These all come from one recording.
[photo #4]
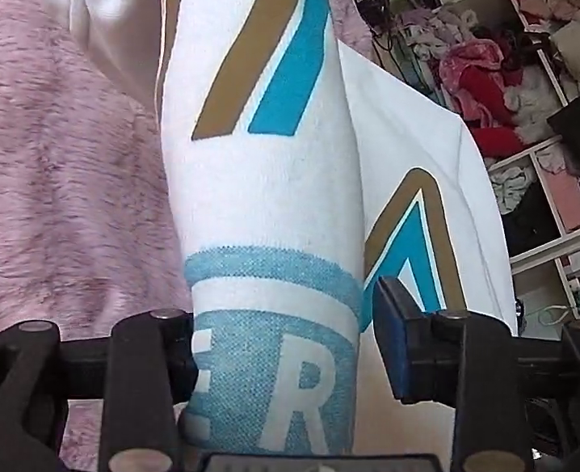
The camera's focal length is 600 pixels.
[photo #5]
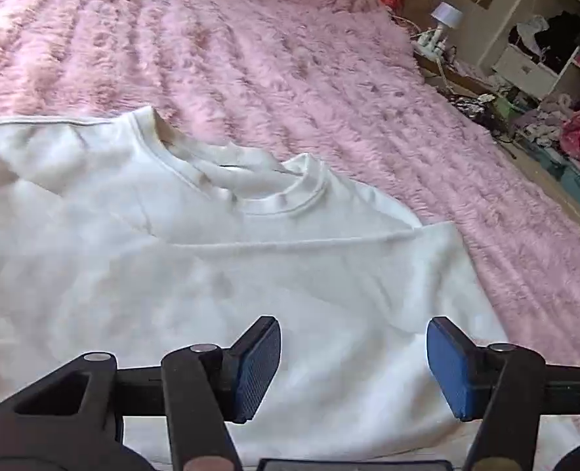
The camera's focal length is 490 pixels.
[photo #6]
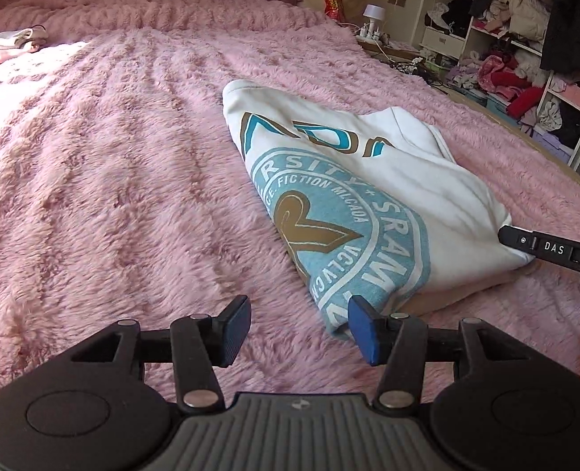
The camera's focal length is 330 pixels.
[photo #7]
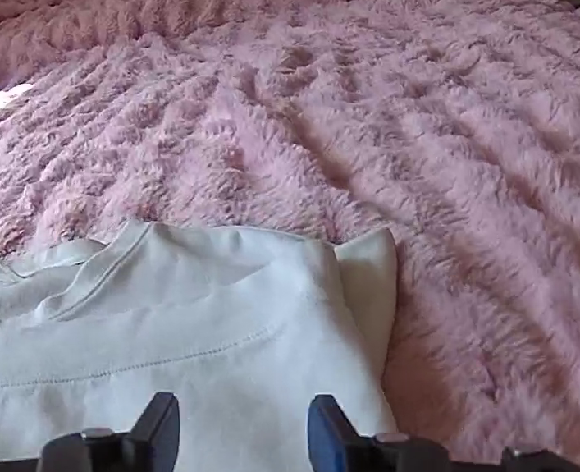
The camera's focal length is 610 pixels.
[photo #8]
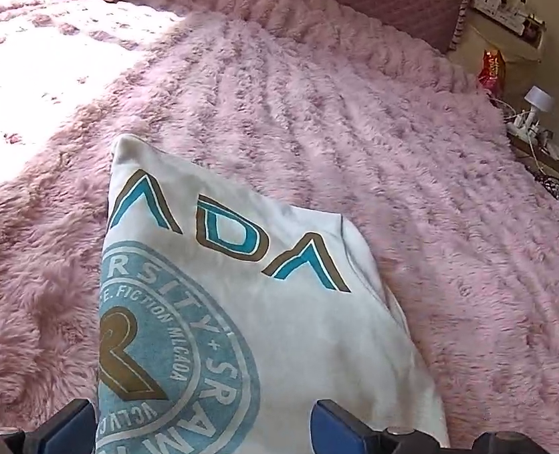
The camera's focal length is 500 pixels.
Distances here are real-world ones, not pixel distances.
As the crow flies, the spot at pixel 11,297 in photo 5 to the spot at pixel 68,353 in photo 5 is 38 mm.
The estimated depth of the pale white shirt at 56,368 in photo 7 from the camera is 302 mm.
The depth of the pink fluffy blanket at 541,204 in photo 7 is 378 mm.
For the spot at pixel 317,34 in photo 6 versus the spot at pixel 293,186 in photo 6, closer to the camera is the spot at pixel 293,186 in photo 6.
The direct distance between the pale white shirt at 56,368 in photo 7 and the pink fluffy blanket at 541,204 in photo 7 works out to 310 mm.
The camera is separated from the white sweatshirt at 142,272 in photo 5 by 271 mm.
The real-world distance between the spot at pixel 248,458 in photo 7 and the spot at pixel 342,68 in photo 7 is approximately 617 mm.
